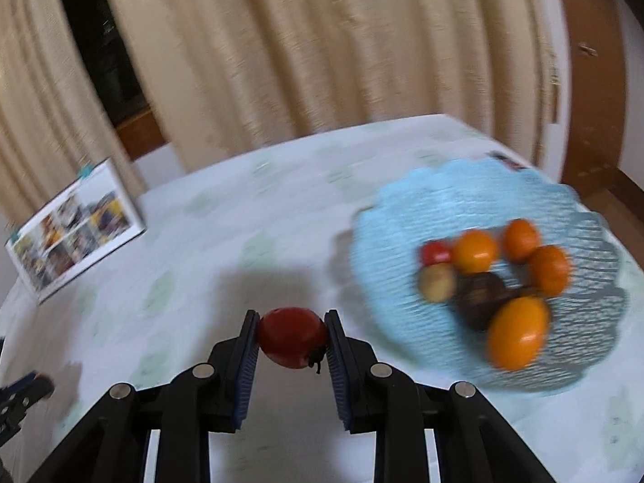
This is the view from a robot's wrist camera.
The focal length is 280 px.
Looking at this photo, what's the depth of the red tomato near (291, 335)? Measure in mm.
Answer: 104 mm
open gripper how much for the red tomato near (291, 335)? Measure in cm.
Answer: 2.5 cm
